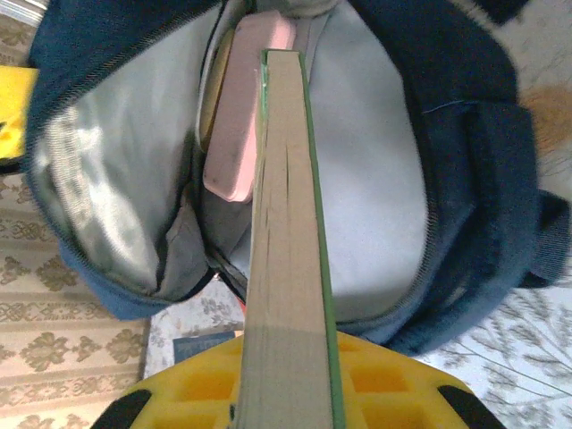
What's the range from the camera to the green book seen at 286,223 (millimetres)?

It's roughly 69 millimetres from the lens.

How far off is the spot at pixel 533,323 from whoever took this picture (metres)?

Maybe 0.206 metres.

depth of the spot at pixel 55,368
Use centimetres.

Close to 63.2 centimetres.

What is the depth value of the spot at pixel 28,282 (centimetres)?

Close to 61.1 centimetres.

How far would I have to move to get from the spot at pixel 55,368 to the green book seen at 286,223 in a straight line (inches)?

Close to 29.9 inches.

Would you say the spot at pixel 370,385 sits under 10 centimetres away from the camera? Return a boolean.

True

